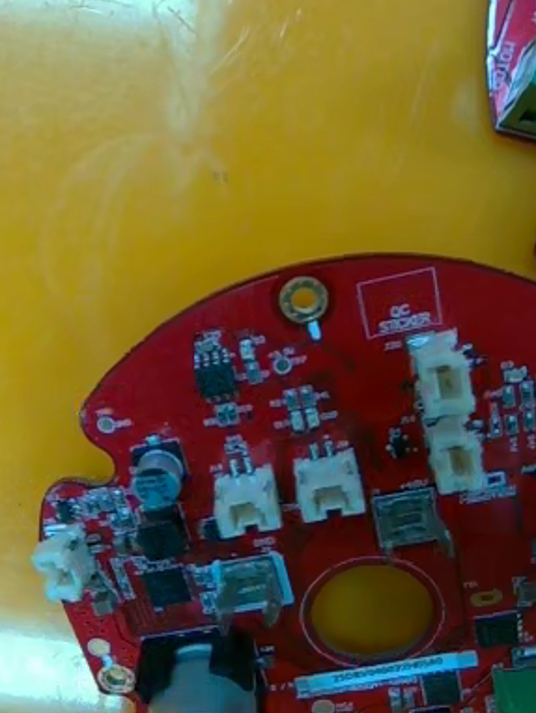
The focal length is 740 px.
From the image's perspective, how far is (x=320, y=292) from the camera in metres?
0.09

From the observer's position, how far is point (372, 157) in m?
0.10

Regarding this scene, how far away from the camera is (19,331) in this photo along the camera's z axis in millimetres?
106

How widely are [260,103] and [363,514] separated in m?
0.06

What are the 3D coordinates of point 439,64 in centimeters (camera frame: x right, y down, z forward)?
(2.3, -3.9, 10.2)

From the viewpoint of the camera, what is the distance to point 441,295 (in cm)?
9.2

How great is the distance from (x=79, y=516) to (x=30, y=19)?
68 mm

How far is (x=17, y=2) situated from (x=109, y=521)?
2.82 inches

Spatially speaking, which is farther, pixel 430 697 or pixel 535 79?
pixel 430 697

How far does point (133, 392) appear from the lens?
0.10 meters

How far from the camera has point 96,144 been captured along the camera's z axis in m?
0.10

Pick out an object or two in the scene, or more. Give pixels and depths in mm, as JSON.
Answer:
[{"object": "circuit board", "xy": [357, 527], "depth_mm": 102}]

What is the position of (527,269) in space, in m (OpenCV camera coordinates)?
(0.036, -0.012, 0.107)

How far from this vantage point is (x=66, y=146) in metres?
0.10

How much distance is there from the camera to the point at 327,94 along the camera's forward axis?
4.00 inches

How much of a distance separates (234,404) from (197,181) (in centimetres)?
3.2
